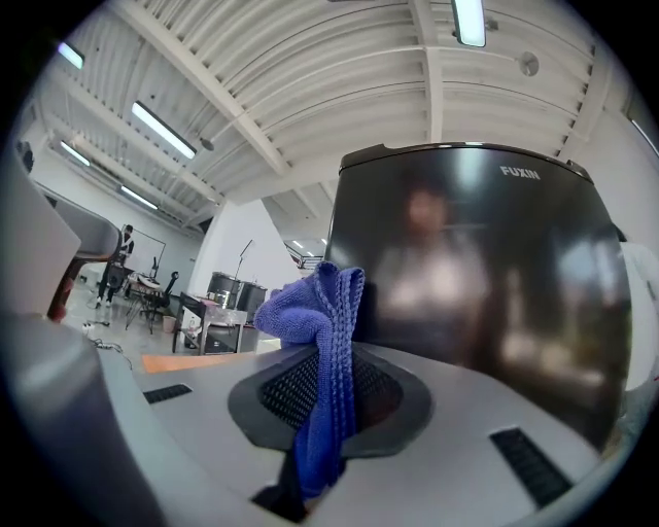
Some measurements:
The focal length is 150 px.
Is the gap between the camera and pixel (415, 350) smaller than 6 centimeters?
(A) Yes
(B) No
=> (B)
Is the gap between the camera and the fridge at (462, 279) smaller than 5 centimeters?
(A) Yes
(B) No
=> (B)
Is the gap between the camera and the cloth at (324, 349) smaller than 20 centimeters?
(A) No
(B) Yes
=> (B)
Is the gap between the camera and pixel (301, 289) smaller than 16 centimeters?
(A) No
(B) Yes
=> (B)
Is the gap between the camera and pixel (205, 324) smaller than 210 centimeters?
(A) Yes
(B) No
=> (A)
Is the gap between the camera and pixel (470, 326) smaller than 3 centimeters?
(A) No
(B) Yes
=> (A)
